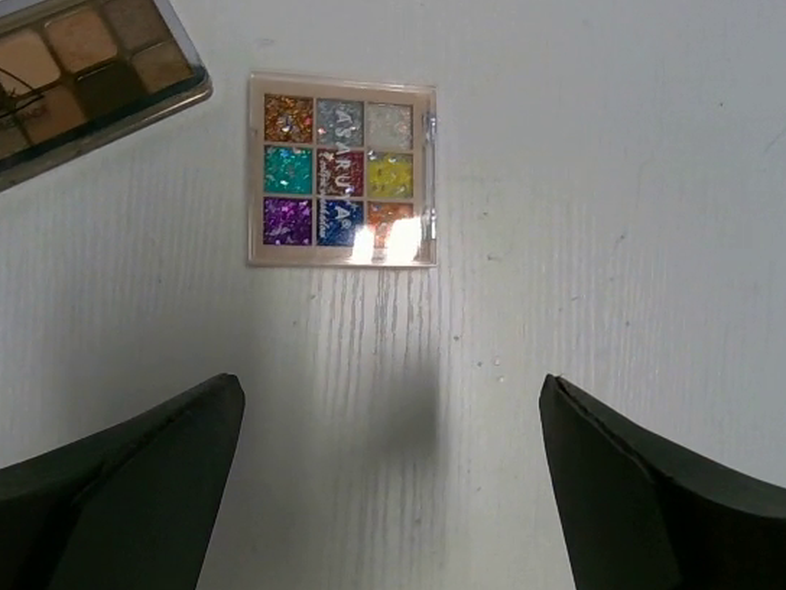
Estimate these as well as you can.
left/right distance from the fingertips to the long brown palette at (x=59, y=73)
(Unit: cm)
11.7cm left.

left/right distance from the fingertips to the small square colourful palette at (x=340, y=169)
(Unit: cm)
2.2cm left.

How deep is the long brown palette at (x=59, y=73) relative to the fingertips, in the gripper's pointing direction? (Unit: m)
0.108m from the fingertips.

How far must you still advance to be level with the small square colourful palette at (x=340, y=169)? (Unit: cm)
That'd be 9.9cm.

